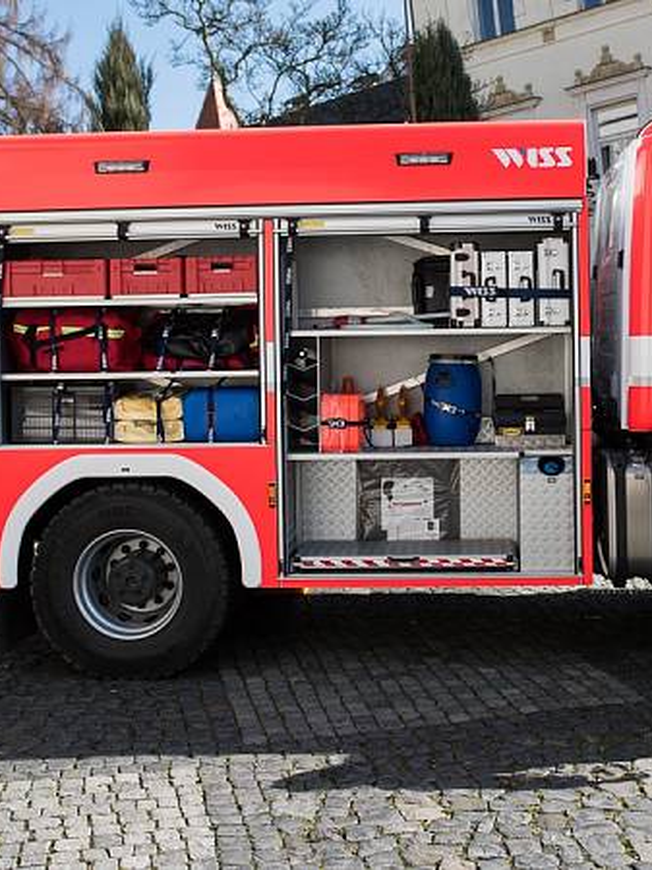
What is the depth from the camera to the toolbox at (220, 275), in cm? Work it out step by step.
Opposite edges: (185, 275), (257, 274)
True size parallel to the image plane ≈ 37.7 cm
Size in pixels = √((257 - 185)² + (275 - 274)²) = 72 px
Focal length ≈ 1300 px
Distance = focal length × true size / size in pixels = 1300 × 37.7 / 72 = 680.7 cm
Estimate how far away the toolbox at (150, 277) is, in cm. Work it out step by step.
Opposite edges: (108, 279), (183, 278)
True size parallel to the image plane ≈ 39.5 cm
Size in pixels = √((183 - 108)² + (279 - 278)²) = 75 px
Distance = focal length × true size / size in pixels = 1300 × 39.5 / 75 = 684.7 cm
